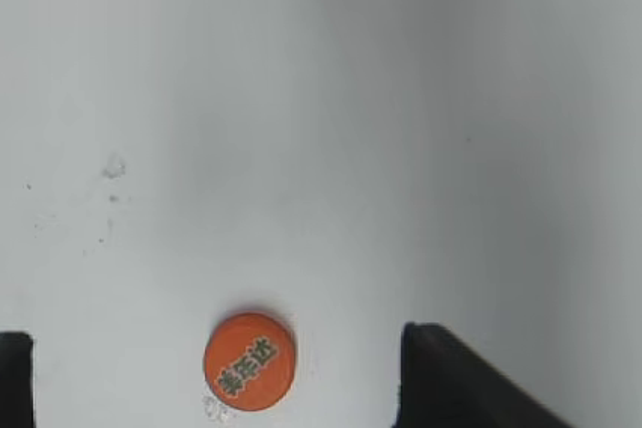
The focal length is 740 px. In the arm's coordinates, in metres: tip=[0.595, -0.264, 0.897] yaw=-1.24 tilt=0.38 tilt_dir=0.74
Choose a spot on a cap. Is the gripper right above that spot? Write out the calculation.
Cap: at (247, 360)
Going straight down, the gripper lands at: (267, 282)
Error right in the picture ≈ -0.006 m
Error up in the picture ≈ -0.022 m
Picture right, in the arm's axes = (cos(yaw), sin(yaw)) = (cos(-1.24), sin(-1.24)) = (0.325, -0.946)
Picture up, in the arm's axes = (-sin(yaw), cos(yaw)) = (0.946, 0.325)
Move = error right × picture right + error up × picture up = -0.006 × (0.325, -0.946) + (-0.022) × (0.946, 0.325) = (-0.023, -0.001) m
Target = tip + move = (0.595, -0.264) + (-0.023, -0.001) = (0.572, -0.265) m
Distance to move = √((-0.023)² + (-0.001)²) = 0.023 m
Lined up (within 0.02 m)? 0.023 ≥ 0.02, so no
